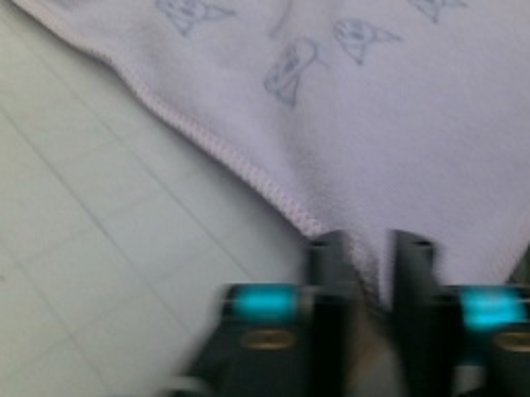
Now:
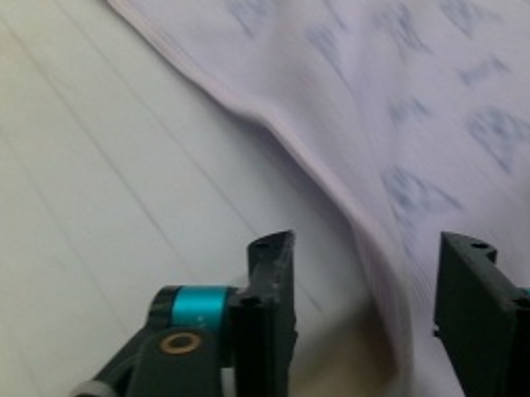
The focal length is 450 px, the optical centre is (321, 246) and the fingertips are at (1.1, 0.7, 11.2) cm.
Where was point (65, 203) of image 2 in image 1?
[6, 215]
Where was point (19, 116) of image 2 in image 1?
out of view
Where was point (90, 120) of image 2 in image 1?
[29, 127]
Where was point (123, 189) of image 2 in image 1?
[69, 197]
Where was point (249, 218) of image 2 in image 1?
[202, 218]
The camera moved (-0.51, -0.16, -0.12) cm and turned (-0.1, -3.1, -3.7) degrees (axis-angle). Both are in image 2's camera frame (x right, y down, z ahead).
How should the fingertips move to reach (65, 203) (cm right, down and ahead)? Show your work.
Same point in image 1: (6, 215)
Lens distortion: small
With the camera's turn undone = (6, 215) rotated by (0.1, 3.1, 3.7) degrees = (43, 197)
Shift in x = 43 - 65 = -22 px
Pixels from centre = 43 - 321 = -278 px
Depth = (focal length * move right - pixels from centre * move ahead) / shift = (450 * (-0.51) - (-278) * (-0.12)) / (-22) = (-229.5 - 33.36) / (-22) = -262.86 / (-22) = 11.9 cm
Right of the camera = (x - centre x) * depth / focal length = (65 - 321) * 11.9 / 450 = -6.8 cm
Down from the camera = (y - centre y) * depth / focal length = (203 - 246) * 11.9 / 450 = -1.1 cm
From the fingertips = (right, down, depth) - fingertips = (-6.8, -1.1, 11.9) - (1.1, 0.7, 11.2) = (-7.9, -1.8, 0.7) cm
Between the fingers? no
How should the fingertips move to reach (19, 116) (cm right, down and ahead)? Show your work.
Same point in image 1: out of view, so can't triangulate
Depth by eye: about 13.3 cm
Right of the camera = (x - centre x) * depth / focal length = (19 - 321) * 13.3 / 450 = -8.9 cm
Down from the camera = (y - centre y) * depth / focal length = (116 - 246) * 13.3 / 450 = -3.8 cm
From the fingertips = (right, down, depth) - fingertips = (-8.9, -3.8, 13.3) - (1.1, 0.7, 11.2) = (-10.0, -4.5, 2.1) cm
Between the fingers? no
